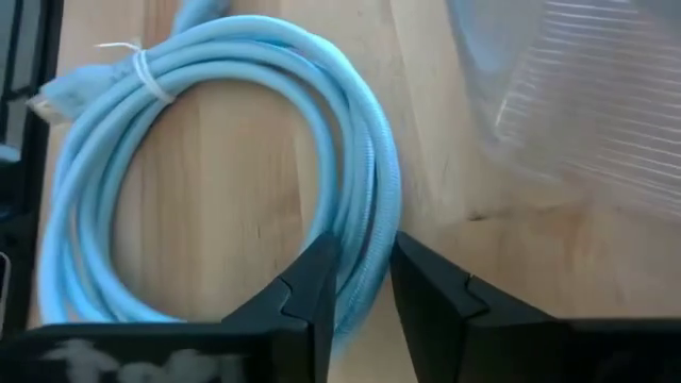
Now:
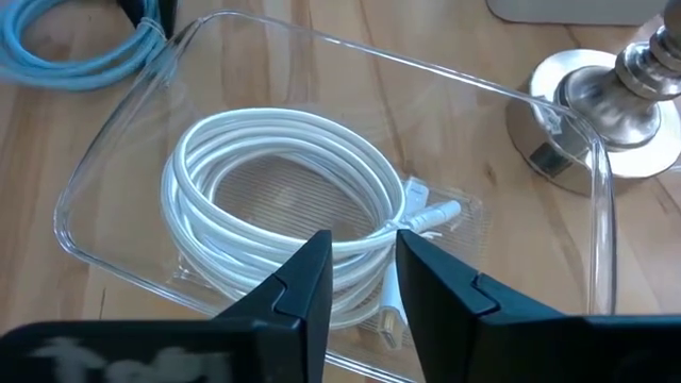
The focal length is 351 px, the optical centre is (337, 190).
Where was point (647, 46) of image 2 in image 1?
out of view
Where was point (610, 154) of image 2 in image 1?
out of view
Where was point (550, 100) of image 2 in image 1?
out of view
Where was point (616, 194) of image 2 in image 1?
out of view
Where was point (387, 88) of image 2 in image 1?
out of view
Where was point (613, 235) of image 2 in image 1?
out of view
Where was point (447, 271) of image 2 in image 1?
on the gripper
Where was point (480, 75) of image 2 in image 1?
out of view
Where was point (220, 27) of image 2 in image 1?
out of view
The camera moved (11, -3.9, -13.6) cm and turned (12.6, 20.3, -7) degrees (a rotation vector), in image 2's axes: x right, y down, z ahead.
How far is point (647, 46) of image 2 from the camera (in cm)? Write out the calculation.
In image 1: out of view, so can't triangulate
Depth by eye: about 23.3 cm
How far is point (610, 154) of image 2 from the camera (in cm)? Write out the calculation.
In image 1: out of view, so can't triangulate
Depth by eye: about 25.4 cm
